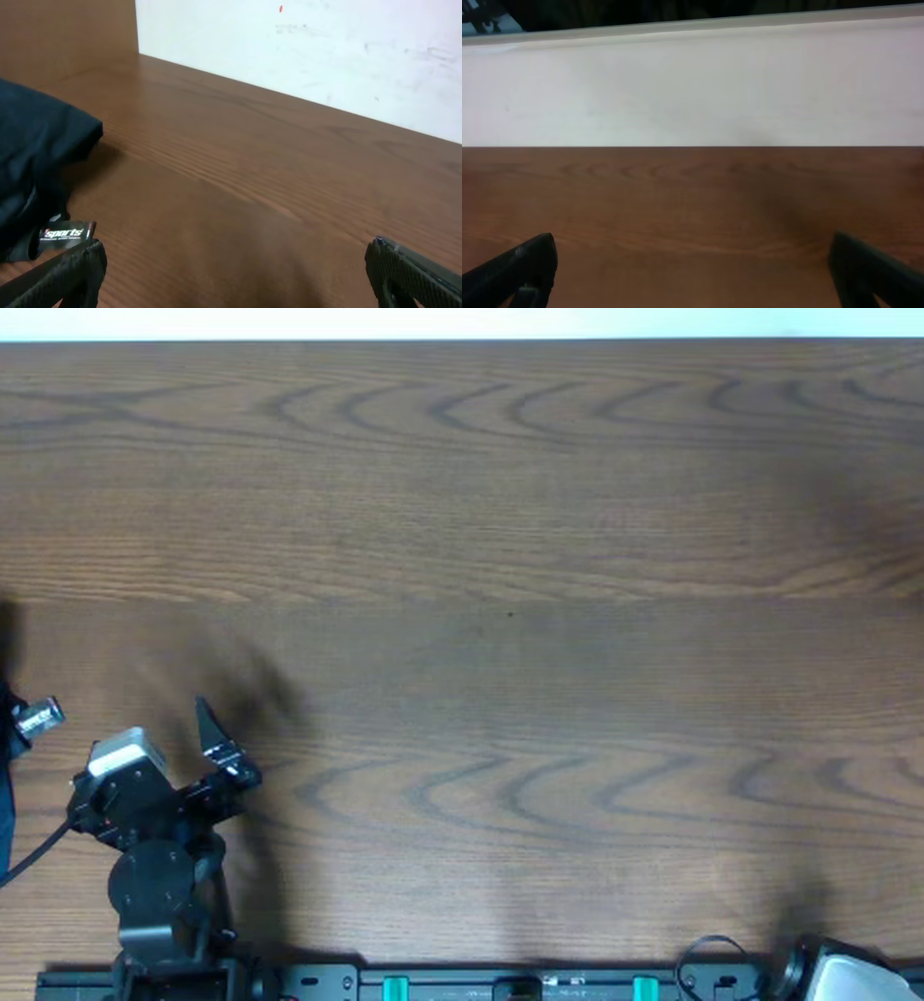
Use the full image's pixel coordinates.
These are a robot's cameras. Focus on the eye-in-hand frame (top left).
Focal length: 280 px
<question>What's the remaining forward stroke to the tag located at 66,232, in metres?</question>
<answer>Around 0.139 m</answer>
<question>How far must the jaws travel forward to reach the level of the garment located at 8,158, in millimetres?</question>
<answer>Around 139 mm</answer>
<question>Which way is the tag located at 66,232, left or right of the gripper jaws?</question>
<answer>Left</answer>
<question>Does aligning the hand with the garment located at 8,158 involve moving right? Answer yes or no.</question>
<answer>No</answer>
